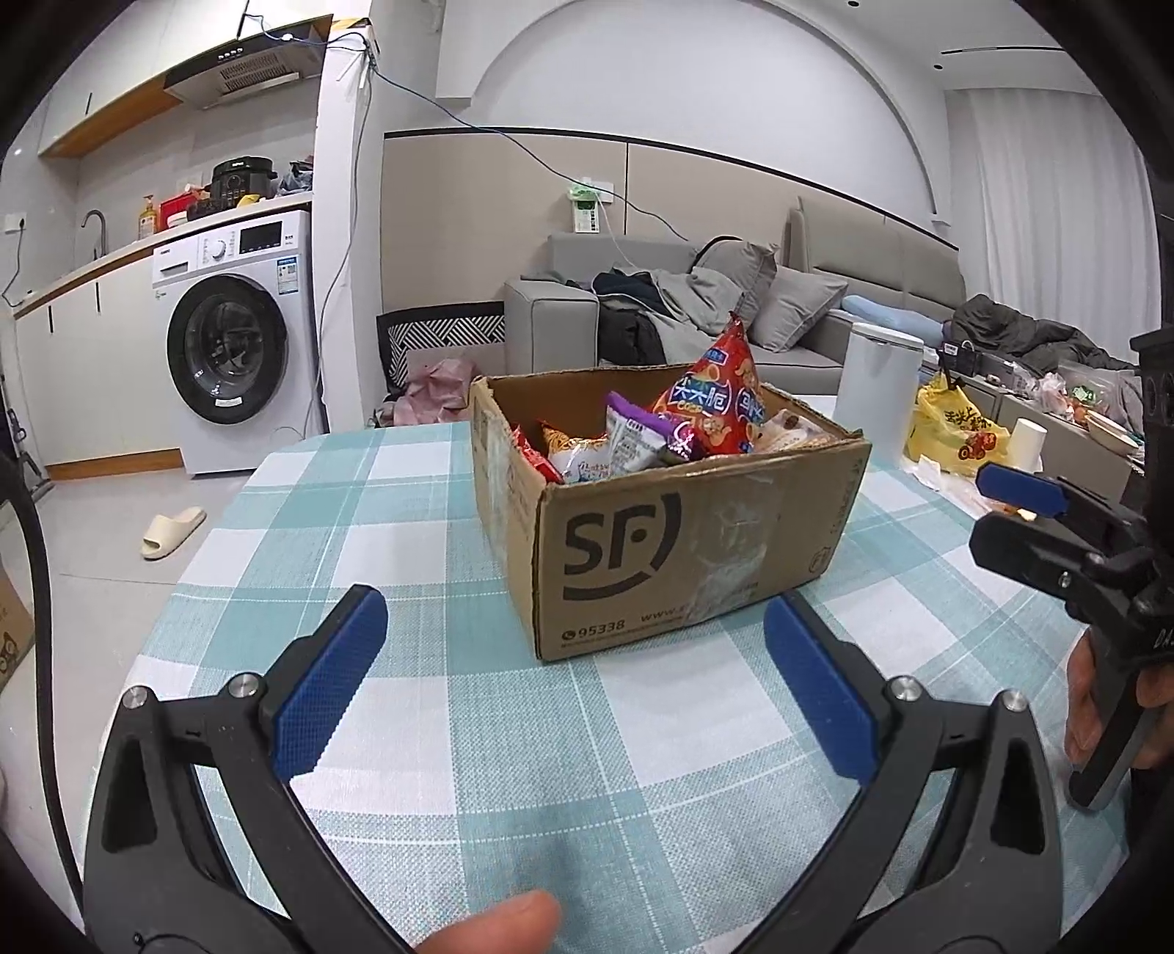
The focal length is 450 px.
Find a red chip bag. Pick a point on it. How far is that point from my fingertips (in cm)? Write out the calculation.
Where the fingertips would meet: pixel (574, 578), depth ≈ 13.1 cm
Red chip bag: pixel (719, 395), depth ≈ 31.6 cm
Forward = object depth - fingertip depth = 31.6 - 13.1 = 18.5 cm
Right of the fingertips ≈ 10.6 cm
Down from the fingertips ≈ -8.2 cm
Distance = √(forward² + right² + down²) = √(18.5² + 10.6² + (-8.2)²) = 22.8 cm
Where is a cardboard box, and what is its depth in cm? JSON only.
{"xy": [617, 561], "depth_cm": 25.8}
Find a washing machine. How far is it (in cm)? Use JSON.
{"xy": [234, 299], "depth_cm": 136.2}
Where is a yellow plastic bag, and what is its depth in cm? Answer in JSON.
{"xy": [952, 432], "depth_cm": 82.3}
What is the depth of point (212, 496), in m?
1.55
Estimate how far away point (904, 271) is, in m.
2.73
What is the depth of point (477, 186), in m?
2.03
